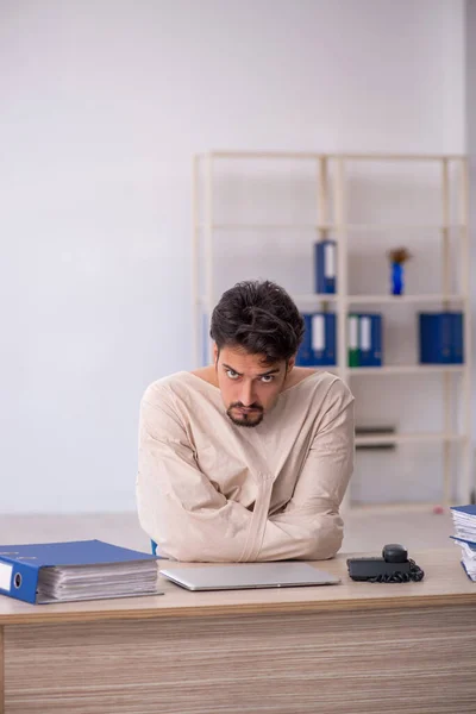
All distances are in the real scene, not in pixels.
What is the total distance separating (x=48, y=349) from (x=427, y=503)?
2.54m

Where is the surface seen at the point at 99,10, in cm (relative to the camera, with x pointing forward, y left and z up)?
(637, 84, 209)

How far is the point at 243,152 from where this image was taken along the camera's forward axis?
19.8 ft

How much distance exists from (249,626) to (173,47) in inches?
207

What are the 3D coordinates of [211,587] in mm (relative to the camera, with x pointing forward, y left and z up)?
(1865, 47, -407)

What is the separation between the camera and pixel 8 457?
6332 mm

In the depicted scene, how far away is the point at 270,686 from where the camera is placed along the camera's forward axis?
5.79 feet

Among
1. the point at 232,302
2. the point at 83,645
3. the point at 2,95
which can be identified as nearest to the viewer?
the point at 83,645

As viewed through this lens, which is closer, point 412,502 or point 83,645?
point 83,645

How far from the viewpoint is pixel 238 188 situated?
258 inches

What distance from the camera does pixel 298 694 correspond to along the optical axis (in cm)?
178

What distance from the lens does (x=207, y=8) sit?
648cm

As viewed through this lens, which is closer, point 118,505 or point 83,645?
point 83,645

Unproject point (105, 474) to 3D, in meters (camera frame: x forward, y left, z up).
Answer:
(6.43, 0.81, -0.71)

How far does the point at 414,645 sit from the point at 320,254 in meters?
4.54

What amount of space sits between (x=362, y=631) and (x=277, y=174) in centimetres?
506

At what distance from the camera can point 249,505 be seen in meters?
2.41

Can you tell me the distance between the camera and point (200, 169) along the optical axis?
21.4 feet

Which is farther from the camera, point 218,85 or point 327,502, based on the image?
point 218,85

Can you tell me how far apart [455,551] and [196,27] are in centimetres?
491

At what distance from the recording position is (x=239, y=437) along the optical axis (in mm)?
2461

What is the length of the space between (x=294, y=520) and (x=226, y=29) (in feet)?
15.8

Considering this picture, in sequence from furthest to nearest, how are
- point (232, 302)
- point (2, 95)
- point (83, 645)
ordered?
1. point (2, 95)
2. point (232, 302)
3. point (83, 645)
